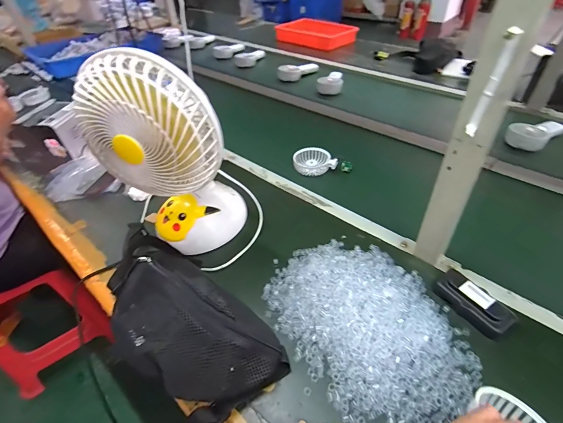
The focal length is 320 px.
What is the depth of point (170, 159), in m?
0.448
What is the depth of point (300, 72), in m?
1.270
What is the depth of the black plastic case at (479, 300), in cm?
46.4
